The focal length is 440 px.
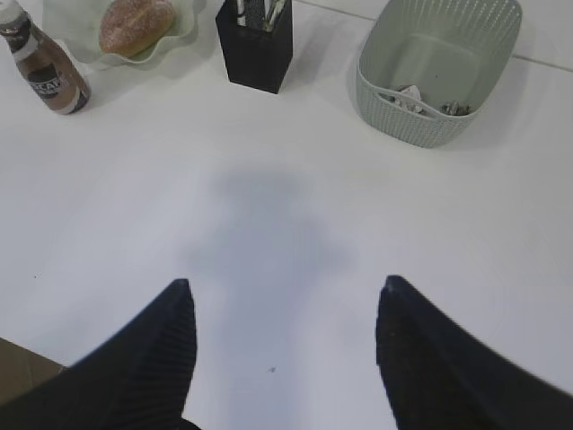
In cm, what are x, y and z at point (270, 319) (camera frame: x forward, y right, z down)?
(48.3, -1.7, 11.3)

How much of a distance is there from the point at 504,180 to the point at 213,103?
0.384m

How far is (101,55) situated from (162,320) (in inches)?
24.73

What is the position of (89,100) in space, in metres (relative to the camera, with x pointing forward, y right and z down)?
(0.600, -0.268, -0.155)

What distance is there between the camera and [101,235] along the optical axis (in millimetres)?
526

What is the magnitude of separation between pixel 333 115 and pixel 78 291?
1.231 ft

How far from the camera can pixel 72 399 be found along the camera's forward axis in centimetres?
6.9

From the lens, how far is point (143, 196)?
544mm

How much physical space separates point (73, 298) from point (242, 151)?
259mm

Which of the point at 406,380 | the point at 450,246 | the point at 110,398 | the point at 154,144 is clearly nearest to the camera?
the point at 110,398

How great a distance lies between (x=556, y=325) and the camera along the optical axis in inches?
18.55

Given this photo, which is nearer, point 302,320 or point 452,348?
point 452,348

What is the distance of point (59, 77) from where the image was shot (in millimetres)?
533

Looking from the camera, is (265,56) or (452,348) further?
(265,56)

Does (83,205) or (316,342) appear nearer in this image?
(316,342)

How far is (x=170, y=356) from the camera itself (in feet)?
0.321

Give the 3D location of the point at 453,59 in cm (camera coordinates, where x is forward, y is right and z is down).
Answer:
(60.0, 22.9, -21.4)

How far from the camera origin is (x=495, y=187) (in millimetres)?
533

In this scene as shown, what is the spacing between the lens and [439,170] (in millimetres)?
545

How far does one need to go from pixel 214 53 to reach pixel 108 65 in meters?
0.149

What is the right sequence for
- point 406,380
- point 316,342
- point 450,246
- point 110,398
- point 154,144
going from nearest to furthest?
point 110,398, point 406,380, point 316,342, point 450,246, point 154,144

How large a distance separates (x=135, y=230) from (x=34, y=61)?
0.742 ft

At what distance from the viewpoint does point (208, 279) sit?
50.2cm
